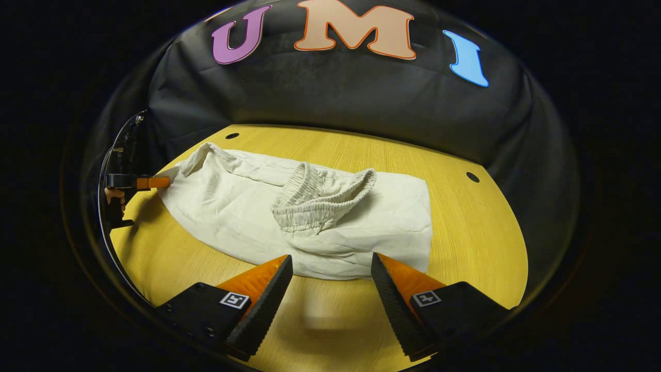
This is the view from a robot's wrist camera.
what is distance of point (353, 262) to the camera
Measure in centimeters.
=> 17.6 centimeters
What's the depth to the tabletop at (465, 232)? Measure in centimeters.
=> 23.8 centimeters
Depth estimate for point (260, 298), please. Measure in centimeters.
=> 7.1 centimeters
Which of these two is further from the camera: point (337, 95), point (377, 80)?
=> Point (337, 95)
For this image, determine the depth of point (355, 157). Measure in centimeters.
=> 42.7 centimeters
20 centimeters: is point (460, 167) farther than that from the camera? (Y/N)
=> Y
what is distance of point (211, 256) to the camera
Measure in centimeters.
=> 18.6 centimeters
